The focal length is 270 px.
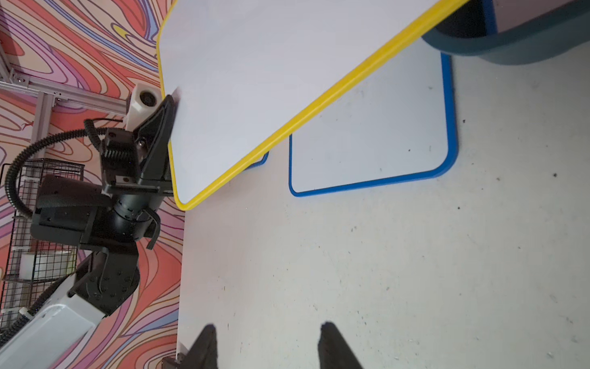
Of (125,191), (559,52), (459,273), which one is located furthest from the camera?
(125,191)

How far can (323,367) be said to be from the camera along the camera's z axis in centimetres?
8.9

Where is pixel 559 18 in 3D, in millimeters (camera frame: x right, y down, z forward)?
(122, -72, 138)

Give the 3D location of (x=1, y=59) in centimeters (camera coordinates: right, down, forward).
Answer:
(-62.7, -24.8, 52.1)

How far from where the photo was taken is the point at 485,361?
20.2 cm

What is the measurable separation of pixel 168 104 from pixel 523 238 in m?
0.311

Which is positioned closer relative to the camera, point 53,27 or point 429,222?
point 429,222

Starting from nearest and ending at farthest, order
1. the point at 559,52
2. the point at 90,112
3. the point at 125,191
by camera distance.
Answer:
the point at 559,52 → the point at 125,191 → the point at 90,112

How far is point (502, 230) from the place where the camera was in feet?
0.668

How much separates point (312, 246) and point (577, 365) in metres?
0.229

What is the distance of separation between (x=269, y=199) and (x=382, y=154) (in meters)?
0.210

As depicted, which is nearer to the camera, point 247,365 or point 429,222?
point 429,222

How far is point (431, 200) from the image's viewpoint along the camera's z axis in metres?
0.244

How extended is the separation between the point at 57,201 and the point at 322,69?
0.328 metres

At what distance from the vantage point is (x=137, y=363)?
2.364 feet

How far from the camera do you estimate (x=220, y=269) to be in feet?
1.825

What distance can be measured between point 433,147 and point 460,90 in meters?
0.046

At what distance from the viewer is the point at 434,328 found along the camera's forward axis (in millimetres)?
230

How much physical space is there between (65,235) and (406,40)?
1.251ft

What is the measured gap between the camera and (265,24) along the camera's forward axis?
178 millimetres

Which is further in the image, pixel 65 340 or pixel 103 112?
pixel 103 112

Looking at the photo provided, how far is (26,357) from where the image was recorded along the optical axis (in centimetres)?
28.3

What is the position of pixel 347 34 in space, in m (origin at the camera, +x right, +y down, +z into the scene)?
(0.024, -0.067, 0.132)
